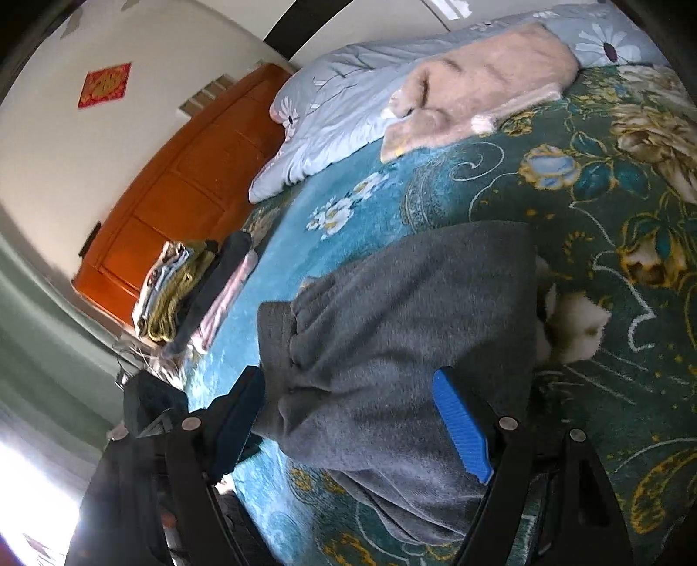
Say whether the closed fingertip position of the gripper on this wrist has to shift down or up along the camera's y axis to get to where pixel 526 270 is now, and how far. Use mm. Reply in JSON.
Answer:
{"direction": "up", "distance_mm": 53}

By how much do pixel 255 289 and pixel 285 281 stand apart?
0.135 m

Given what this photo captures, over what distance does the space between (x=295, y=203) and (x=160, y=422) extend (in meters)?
0.722

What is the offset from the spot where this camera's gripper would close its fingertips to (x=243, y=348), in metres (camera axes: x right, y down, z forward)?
(-0.194, 0.055, 0.334)

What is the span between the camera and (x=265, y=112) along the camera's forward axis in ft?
3.881

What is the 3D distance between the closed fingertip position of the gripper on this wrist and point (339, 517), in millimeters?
144

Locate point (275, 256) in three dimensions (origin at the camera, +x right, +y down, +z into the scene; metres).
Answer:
(-0.169, -0.100, 0.609)

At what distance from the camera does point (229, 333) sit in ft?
1.856

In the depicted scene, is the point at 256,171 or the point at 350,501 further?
the point at 256,171

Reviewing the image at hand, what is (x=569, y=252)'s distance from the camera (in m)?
0.143

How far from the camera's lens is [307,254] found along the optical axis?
1.572ft

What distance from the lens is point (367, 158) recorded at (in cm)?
54.8

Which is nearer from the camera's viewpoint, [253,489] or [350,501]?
[350,501]

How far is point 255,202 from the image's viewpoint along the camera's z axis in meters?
1.109

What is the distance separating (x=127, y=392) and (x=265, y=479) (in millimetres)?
178

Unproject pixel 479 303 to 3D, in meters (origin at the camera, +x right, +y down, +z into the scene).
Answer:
(0.068, 0.002, 0.126)

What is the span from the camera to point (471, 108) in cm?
32.4

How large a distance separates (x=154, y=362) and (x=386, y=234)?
0.891m

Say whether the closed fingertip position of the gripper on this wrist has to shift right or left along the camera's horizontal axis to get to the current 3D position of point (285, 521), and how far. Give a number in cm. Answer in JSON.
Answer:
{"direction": "left", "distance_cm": 6.3}

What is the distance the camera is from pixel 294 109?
3.266ft

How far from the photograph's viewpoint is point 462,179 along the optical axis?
0.897 ft

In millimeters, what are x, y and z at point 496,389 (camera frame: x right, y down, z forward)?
(66, 40, 100)

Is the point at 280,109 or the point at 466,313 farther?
the point at 280,109

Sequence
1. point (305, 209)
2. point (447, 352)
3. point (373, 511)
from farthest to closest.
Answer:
point (305, 209) → point (373, 511) → point (447, 352)

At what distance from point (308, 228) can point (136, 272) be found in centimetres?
87.9

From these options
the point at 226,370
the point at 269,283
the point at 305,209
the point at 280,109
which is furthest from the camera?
the point at 280,109

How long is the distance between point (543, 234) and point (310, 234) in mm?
435
